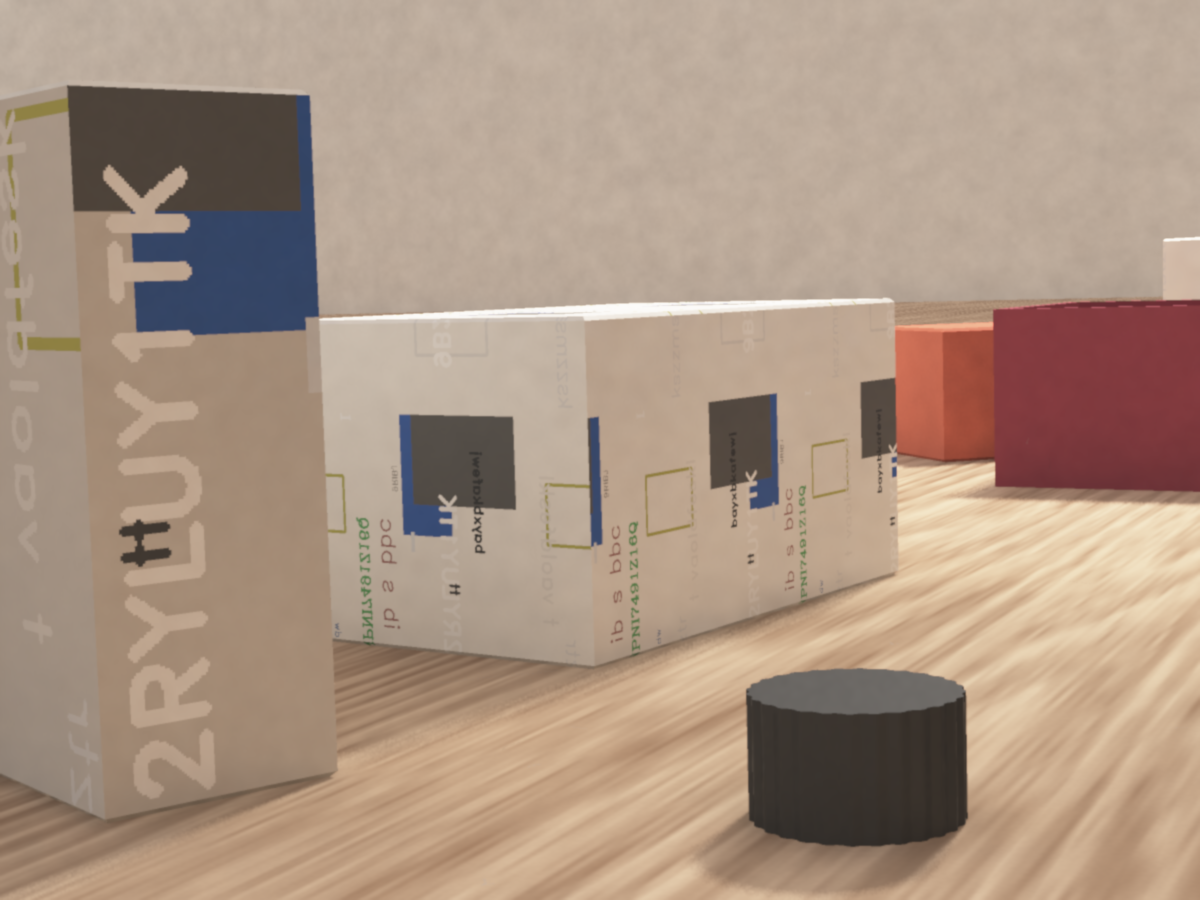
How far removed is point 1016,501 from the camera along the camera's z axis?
58.7 centimetres

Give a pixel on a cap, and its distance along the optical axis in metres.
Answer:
(857,756), 0.239 metres

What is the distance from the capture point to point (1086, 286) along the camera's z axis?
3.98 meters

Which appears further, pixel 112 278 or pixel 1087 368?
pixel 1087 368

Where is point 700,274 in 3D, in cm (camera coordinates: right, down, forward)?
(22.1, -38.7, 434.0)

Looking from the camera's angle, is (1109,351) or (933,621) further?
(1109,351)

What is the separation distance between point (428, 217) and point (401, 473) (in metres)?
4.31

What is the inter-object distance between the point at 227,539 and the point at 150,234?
0.04m

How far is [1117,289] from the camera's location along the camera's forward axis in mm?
3949

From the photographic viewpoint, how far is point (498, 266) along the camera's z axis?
455.9 centimetres

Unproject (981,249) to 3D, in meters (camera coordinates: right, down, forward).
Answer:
(0.787, -0.414, 4.062)

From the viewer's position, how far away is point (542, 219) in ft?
14.76

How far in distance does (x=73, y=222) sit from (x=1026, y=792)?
0.15 m

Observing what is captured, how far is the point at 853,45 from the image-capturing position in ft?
13.59

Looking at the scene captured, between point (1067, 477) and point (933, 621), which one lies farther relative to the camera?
point (1067, 477)

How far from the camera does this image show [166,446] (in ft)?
0.86

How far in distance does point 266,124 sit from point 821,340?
0.18m

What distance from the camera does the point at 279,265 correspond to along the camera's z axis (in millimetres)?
272
